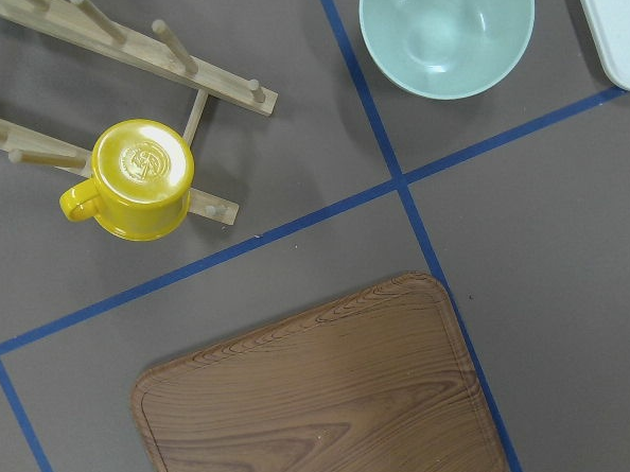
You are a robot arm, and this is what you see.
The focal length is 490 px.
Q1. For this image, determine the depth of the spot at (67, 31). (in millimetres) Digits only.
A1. 381

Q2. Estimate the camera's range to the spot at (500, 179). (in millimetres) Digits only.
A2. 438

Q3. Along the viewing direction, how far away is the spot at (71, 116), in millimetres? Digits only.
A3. 437

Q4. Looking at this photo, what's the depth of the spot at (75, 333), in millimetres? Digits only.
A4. 450

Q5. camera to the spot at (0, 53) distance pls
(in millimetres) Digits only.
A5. 434

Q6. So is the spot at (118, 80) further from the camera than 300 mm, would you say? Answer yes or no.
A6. Yes.

